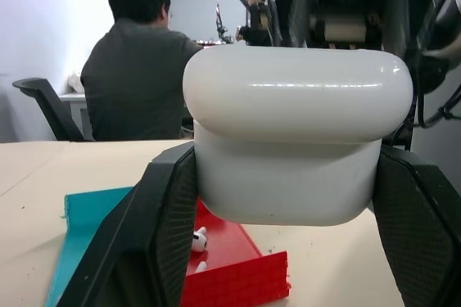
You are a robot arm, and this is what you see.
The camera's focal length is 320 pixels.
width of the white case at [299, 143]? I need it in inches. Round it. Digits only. 2
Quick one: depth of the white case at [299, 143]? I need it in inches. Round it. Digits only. 3
